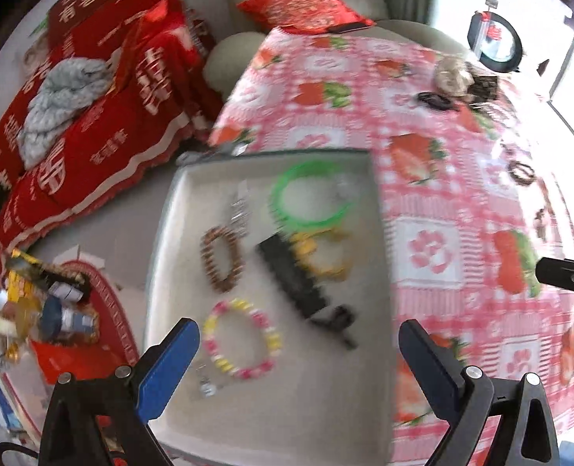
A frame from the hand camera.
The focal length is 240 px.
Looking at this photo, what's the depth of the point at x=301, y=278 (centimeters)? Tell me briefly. From where the picture was taken, the point at x=301, y=278 is about 20.0 cm away.
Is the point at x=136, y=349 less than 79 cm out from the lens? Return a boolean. true
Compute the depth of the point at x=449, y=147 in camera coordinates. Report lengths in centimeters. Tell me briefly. Relative to the camera, the point at x=449, y=147 sits at a depth of 25.2 cm.
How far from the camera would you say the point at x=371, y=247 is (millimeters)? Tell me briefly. From the lens, the point at x=371, y=247 is about 206 mm away.
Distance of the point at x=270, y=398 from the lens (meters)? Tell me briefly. Measured from the camera, the point at x=270, y=398 is 0.165 m away.
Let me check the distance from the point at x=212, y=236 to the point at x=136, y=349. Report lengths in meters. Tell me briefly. Taking depth into account, the point at x=212, y=236 and the point at x=136, y=349 are 0.396 m apart.
